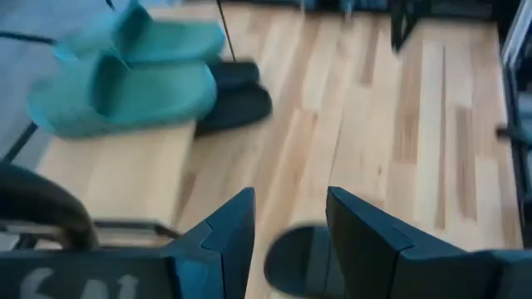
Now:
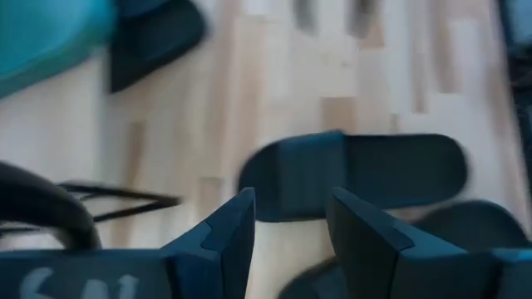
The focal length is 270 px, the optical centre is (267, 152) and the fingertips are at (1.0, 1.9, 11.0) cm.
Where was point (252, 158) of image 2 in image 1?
[282, 235]
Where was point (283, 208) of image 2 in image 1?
[308, 286]
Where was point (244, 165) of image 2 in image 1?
[274, 242]
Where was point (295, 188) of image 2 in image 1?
[322, 273]
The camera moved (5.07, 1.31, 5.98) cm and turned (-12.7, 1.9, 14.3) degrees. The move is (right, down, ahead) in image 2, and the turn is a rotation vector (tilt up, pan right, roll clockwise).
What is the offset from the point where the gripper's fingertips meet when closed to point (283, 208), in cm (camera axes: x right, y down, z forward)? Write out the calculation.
In image 1: (308, 286)
Lens distortion: small
Corrected for the turn = (308, 286) rotated by (12.7, -1.9, -14.3) degrees = (318, 206)
Disparity in x = 318 - 283 = 35 px
Pixels from centre = 318 - 267 = 51 px
Depth = (focal length * move right - pixels from centre * move ahead) / disparity = (270 * 5.07 - 51 * 5.98) / 35 = (1368.9 - 304.98) / 35 = 1063.92 / 35 = 30.4 cm
Right of the camera = (x - centre x) * depth / focal length = (283 - 267) * 30.4 / 270 = 1.8 cm
Down from the camera = (y - centre y) * depth / focal length = (208 - 152) * 30.4 / 270 = 6.3 cm
From the fingertips = (right, down, depth) - fingertips = (1.8, 6.3, 30.4) - (1.0, 1.9, 11.0) = (0.8, 4.4, 19.4) cm
Between the fingers? no
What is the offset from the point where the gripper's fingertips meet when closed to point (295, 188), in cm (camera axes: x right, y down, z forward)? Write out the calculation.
In image 1: (322, 273)
Lens distortion: small
Corrected for the turn = (322, 273) rotated by (12.7, -1.9, -14.3) degrees = (329, 192)
Disparity in x = 329 - 295 = 34 px
Pixels from centre = 329 - 267 = 62 px
Depth = (focal length * move right - pixels from centre * move ahead) / disparity = (270 * 5.07 - 62 * 5.98) / 34 = (1368.9 - 370.76) / 34 = 998.14 / 34 = 29.4 cm
Right of the camera = (x - centre x) * depth / focal length = (295 - 267) * 29.4 / 270 = 3.0 cm
Down from the camera = (y - centre y) * depth / focal length = (188 - 152) * 29.4 / 270 = 3.9 cm
From the fingertips = (right, down, depth) - fingertips = (3.0, 3.9, 29.4) - (1.0, 1.9, 11.0) = (2.0, 2.0, 18.4) cm
Between the fingers? no
